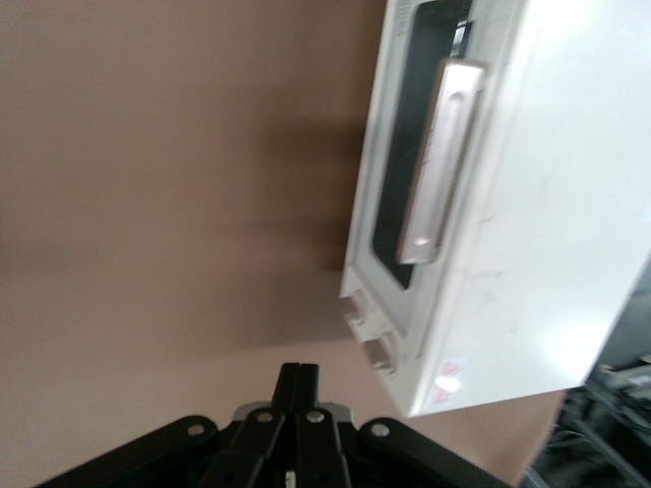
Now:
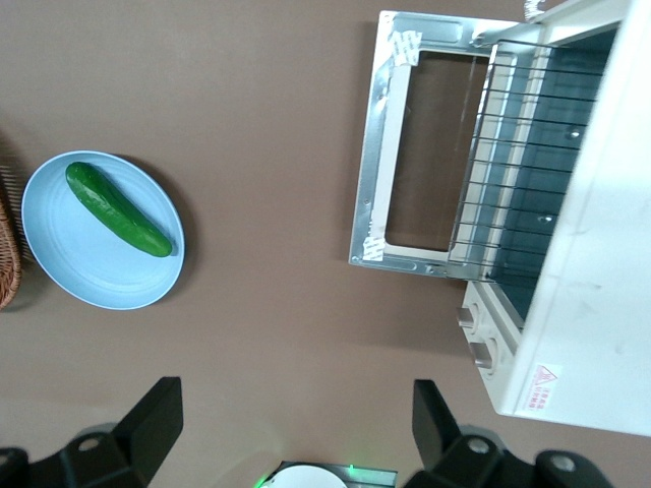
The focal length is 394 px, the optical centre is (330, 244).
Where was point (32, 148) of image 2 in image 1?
out of view
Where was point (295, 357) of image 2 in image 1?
[152, 384]
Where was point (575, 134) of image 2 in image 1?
hidden
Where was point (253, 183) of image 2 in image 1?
[48, 173]
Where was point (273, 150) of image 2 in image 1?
[71, 124]
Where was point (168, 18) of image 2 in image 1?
out of view
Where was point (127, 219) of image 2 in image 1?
out of view
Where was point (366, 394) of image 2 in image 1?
[246, 402]
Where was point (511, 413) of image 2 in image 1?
[418, 412]
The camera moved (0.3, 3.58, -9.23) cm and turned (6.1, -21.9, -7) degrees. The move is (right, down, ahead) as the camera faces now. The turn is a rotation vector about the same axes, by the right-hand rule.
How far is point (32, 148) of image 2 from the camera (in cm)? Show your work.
Match in image 1: out of view, so can't triangulate
Depth by eye: about 52.0 cm
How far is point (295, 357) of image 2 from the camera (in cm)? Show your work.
Match in image 1: (152, 384)
Lens distortion: small
Corrected for the turn = (152, 384) rotated by (-6.1, 21.9, 7) degrees = (293, 404)
Parallax in y = 404 - 357 = 47 px
Pixels from centre = 404 - 244 = 160 px
Depth = (focal length * move down - pixels from centre * move ahead) / parallax = (394 * 3.58 - 160 * (-9.23)) / 47 = (1410.52 - (-1476.8)) / 47 = 2887.32 / 47 = 61.4 cm
